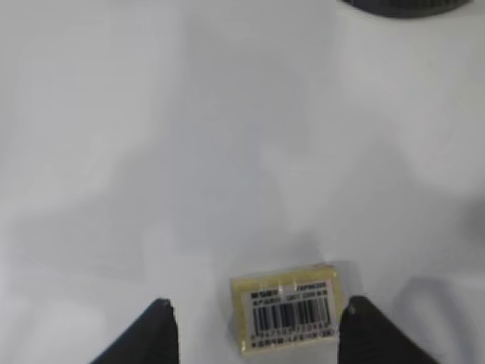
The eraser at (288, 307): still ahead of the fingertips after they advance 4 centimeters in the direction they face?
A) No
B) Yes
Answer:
A)
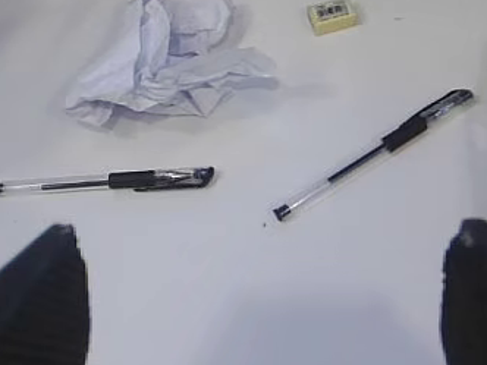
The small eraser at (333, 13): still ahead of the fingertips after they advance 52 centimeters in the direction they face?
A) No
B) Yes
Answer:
A)
